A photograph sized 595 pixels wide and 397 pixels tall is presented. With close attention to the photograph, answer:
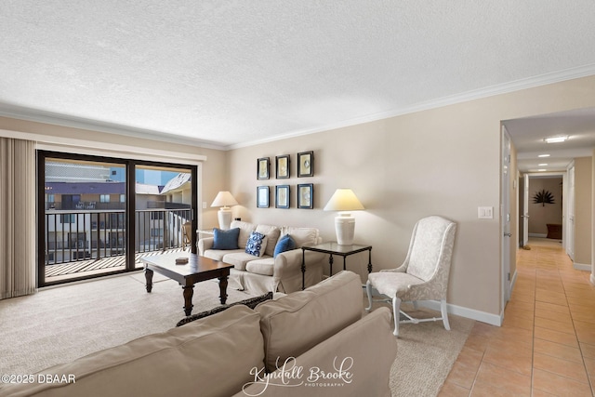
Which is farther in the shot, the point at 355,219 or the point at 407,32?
the point at 355,219

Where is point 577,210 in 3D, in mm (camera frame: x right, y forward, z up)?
(5107, 5199, -220)

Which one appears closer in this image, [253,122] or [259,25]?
[259,25]

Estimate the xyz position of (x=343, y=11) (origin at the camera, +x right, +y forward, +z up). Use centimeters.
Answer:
(29, 180, 118)

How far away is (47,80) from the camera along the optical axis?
2791 mm

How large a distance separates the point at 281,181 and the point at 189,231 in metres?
2.99

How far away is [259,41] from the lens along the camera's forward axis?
7.00 ft

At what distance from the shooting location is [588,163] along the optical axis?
17.0ft

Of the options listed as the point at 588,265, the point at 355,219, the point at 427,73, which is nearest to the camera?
the point at 427,73

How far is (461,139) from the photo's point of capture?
3.18m

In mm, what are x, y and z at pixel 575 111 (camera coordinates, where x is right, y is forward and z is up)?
(2569, 2633, 806)

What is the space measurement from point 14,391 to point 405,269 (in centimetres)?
331

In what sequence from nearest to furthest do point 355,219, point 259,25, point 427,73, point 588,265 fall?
point 259,25 < point 427,73 < point 355,219 < point 588,265

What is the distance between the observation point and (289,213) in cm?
495

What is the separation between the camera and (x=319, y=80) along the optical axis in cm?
282

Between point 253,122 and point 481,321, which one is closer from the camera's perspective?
point 481,321

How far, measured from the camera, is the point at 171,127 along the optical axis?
4.61 m

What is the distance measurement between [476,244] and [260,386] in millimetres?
3049

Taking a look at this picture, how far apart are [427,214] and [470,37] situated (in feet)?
6.35

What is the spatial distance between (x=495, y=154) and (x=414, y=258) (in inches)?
54.4

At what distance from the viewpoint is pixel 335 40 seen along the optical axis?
6.96ft

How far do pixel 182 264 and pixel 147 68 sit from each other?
219 centimetres

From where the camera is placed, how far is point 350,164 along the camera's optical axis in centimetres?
414
